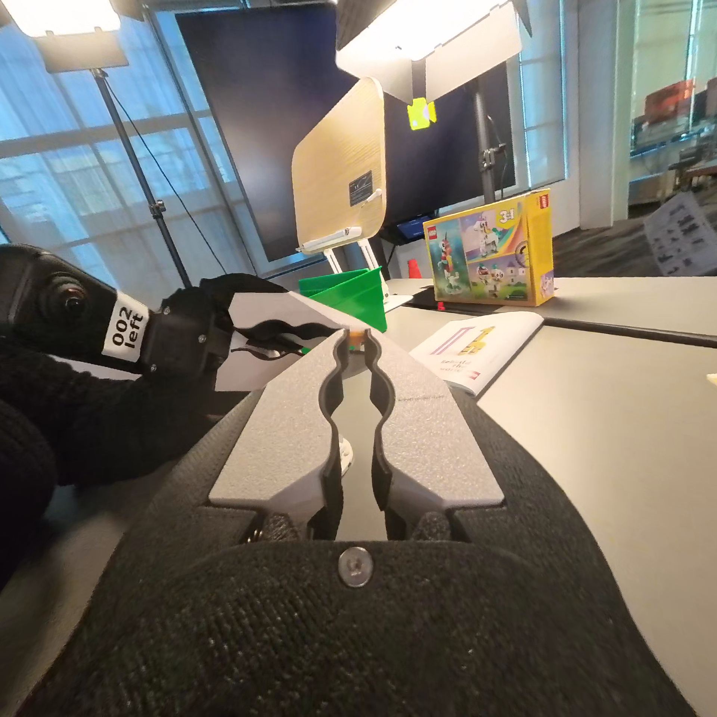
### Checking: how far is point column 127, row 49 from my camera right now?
7.2 feet

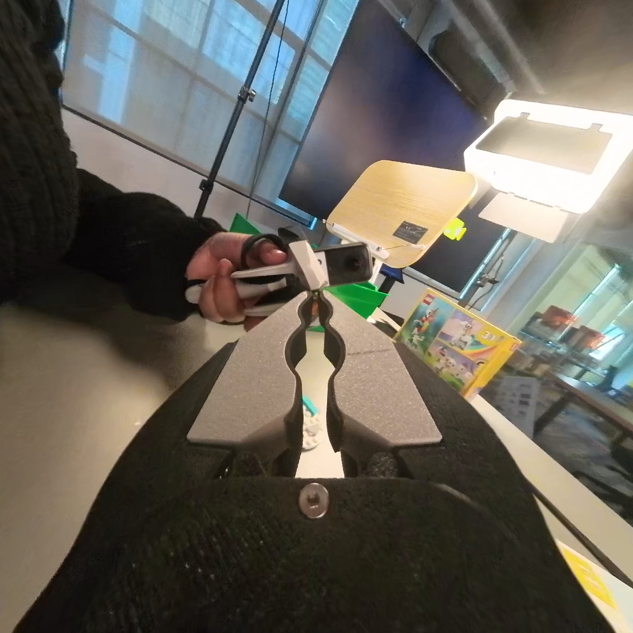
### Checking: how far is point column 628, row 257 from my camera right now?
14.2 feet

